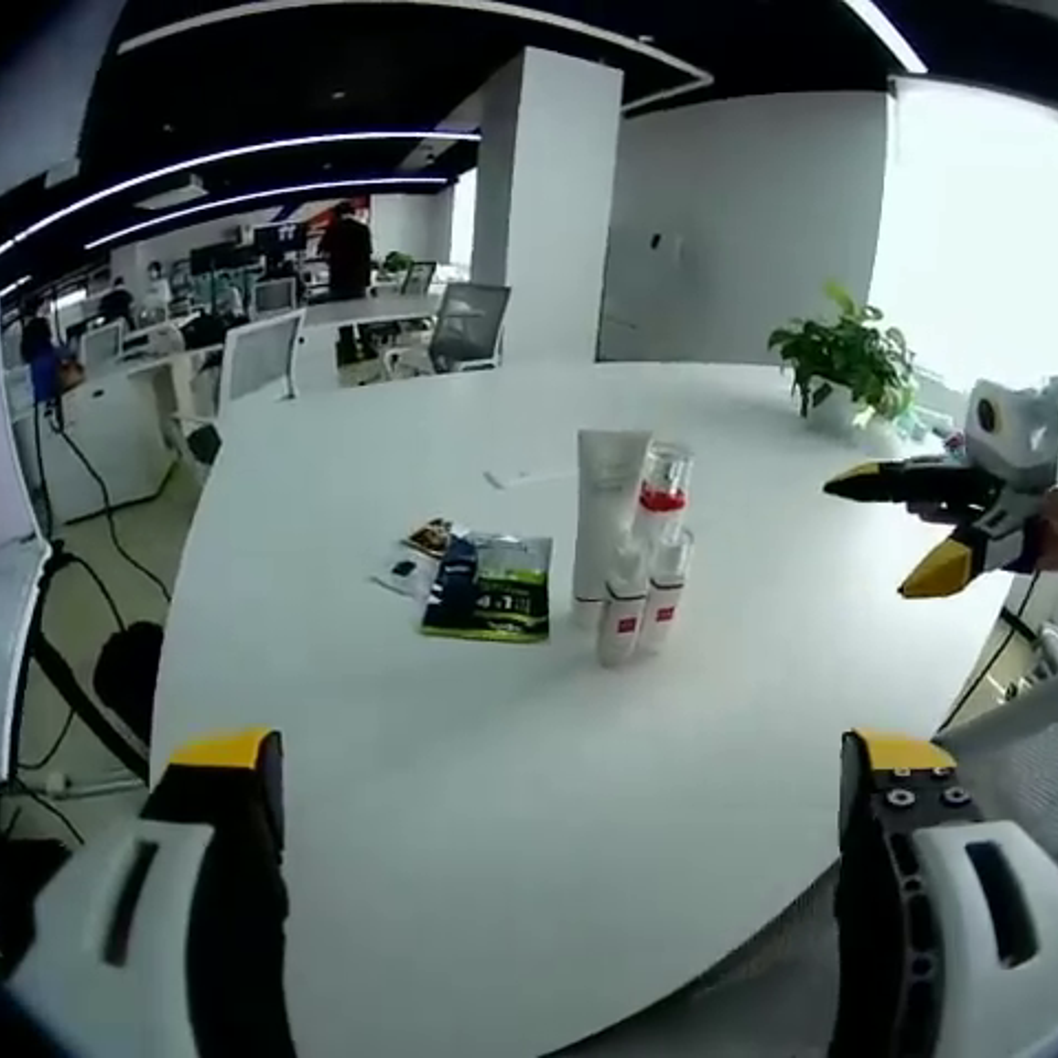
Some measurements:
Query: How wide is the green sachet, so I know how far to open the claw? Report lengths in inches. Just the number.
Result: 4.7
Query: The potted plant — depth? Report lengths in inches. Just the number.
Result: 34.2
Query: camera to the white round table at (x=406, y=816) distance pls
Report lengths in inches. Just the number.
Result: 10.1
Query: Distance of the tall white tube from the lens? Report lengths in inches. Just the number.
Result: 14.1
